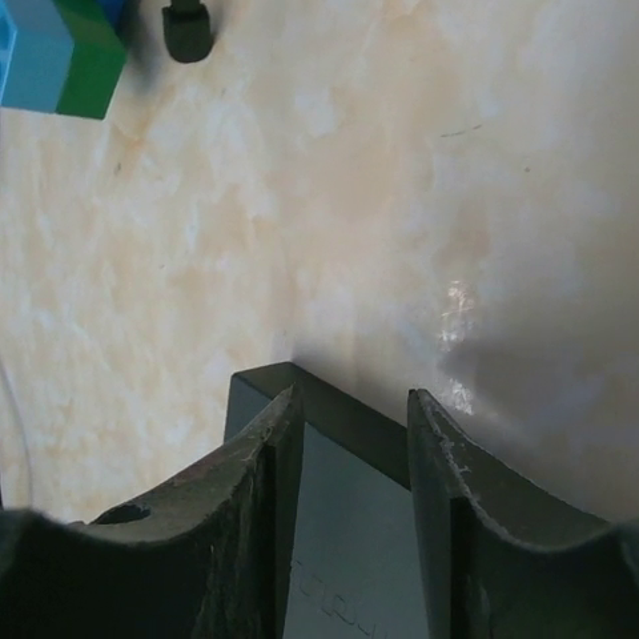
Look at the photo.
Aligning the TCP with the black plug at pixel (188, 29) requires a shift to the left.
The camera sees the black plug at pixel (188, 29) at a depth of 197 mm.
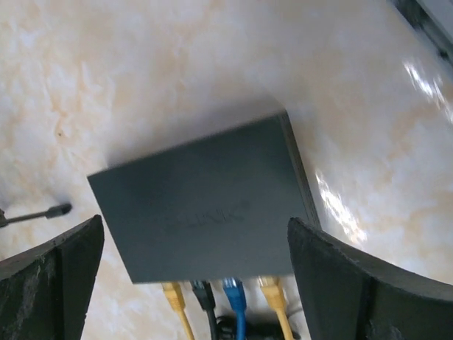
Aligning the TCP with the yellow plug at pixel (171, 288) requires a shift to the left.
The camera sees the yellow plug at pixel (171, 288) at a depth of 262 mm.
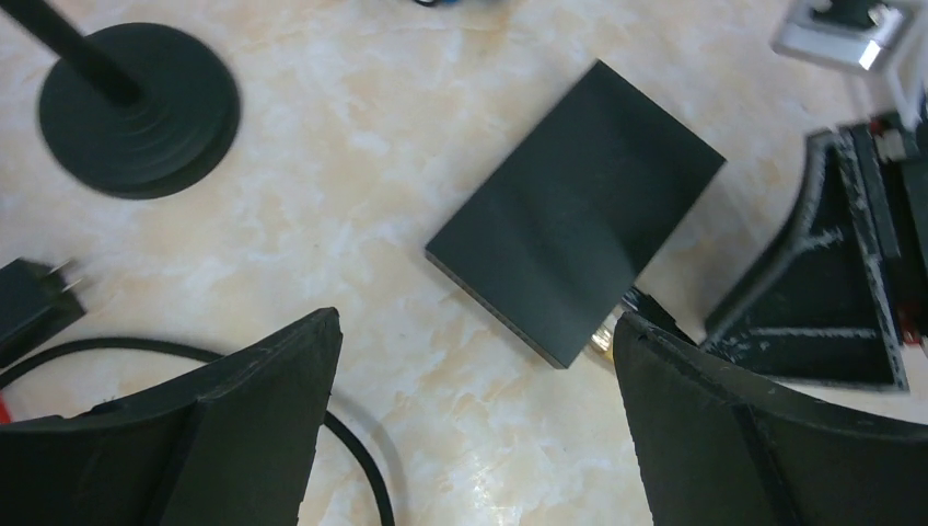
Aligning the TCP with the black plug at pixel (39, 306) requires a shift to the left.
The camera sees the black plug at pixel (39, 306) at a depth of 234 mm.
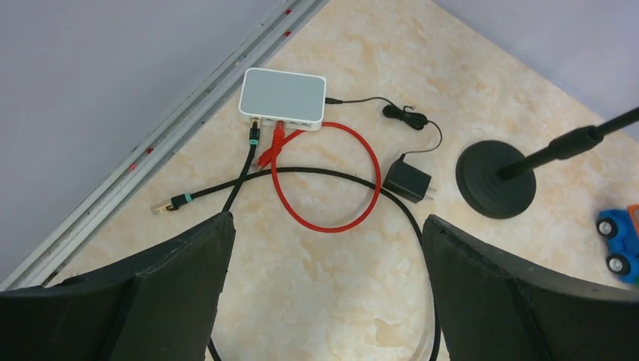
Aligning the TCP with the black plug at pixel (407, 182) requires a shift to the right.
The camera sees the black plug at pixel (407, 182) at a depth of 396 mm.
